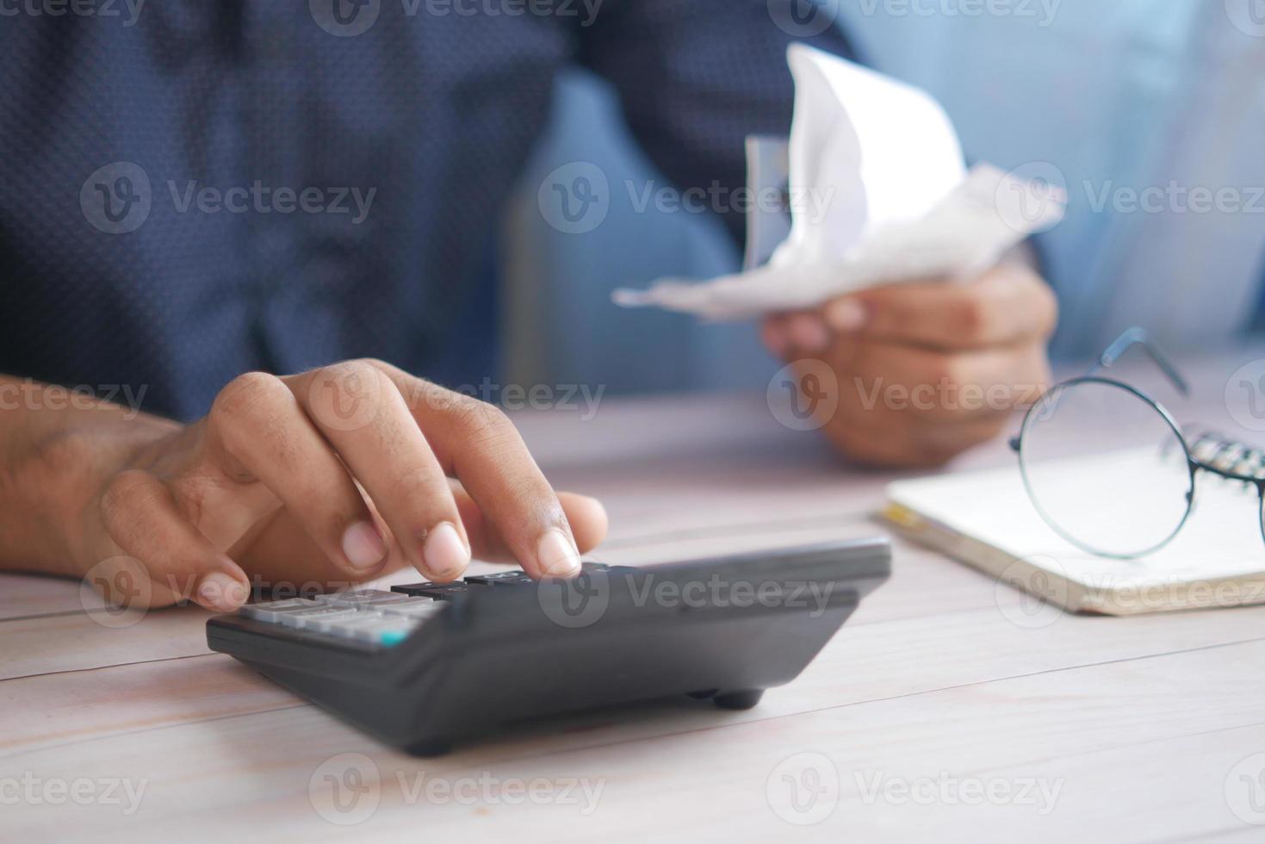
How far into the scene is the black calculator, counting from the camera? Report lengths in centimetres. Answer: 37.1 centimetres from the camera.
Which one is closer up, the spot at (x=751, y=698) or the receipt @ (x=871, y=200)? Answer: the spot at (x=751, y=698)
Range to the spot at (x=858, y=318)? Report lengths in centimetres. Answer: About 64.4 centimetres from the camera.
Using depth, how far is the black calculator @ (x=555, y=641) from the spot at (x=751, y=698)? Report lengths in centimetres. Answer: They're about 6.6 centimetres apart.
Which of the spot at (x=514, y=149) and the spot at (x=21, y=140) is at the greater distance from the camera? Answer: It would be the spot at (x=514, y=149).
